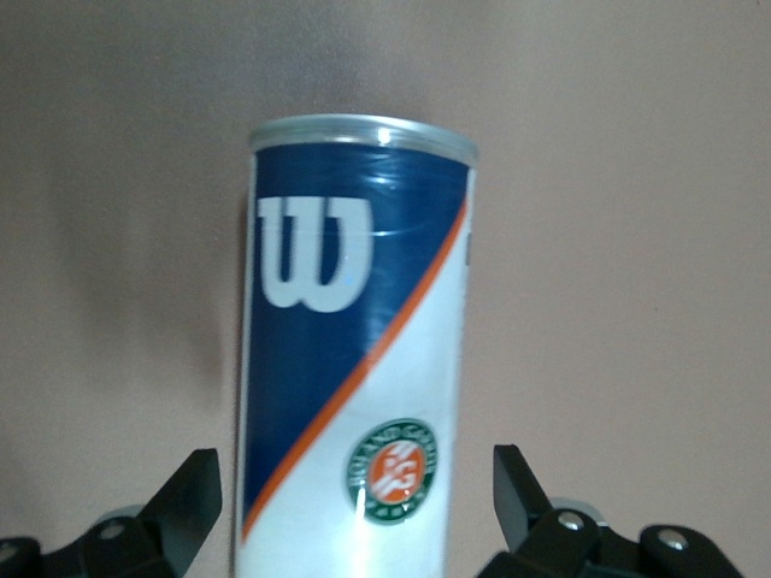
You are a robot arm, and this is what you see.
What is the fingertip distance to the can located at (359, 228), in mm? 88
